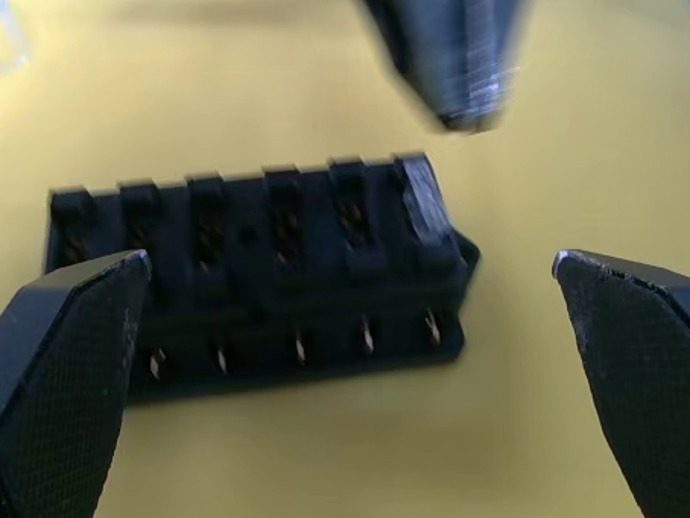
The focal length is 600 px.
<question>does the camera sit more than 85 mm from the fuse box at column 266, row 239
Return a boolean.</question>
<answer>true</answer>
<question>Checking: how far is the surface at column 441, row 243 from my camera right now? Reply in plain English.</question>
<answer>The image puts the surface at column 441, row 243 at a depth of 124 mm.</answer>
<question>Say the depth of the surface at column 175, row 289. Reply in plain English.</question>
<answer>The distance between the camera and the surface at column 175, row 289 comes out to 117 mm.</answer>
<question>How far apart are the fuse box at column 266, row 239 and the surface at column 666, row 372 in real space, point to point? Reply in plain English.</question>
<answer>The segment joining the fuse box at column 266, row 239 and the surface at column 666, row 372 has a length of 76 mm.</answer>
<question>Camera-wise, the surface at column 433, row 5 or the surface at column 259, row 371, which is closer? Reply in plain English.</question>
<answer>Of the surface at column 433, row 5 and the surface at column 259, row 371, the one in front from the camera's view is the surface at column 433, row 5.</answer>
<question>Could you tell me how far apart the surface at column 259, row 371 and the surface at column 175, row 289 really are? Reply in plain English.</question>
<answer>The actual distance between the surface at column 259, row 371 and the surface at column 175, row 289 is close to 27 mm.</answer>
